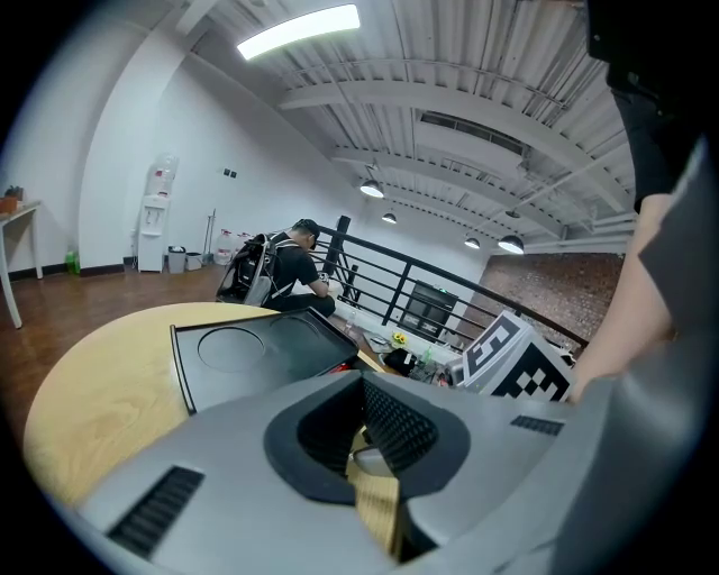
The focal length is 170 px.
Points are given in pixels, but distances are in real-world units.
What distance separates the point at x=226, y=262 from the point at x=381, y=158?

483 cm

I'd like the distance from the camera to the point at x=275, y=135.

289 cm

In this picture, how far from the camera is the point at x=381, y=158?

430 cm

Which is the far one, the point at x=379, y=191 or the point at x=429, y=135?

the point at x=379, y=191

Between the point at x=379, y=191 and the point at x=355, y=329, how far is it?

363 cm

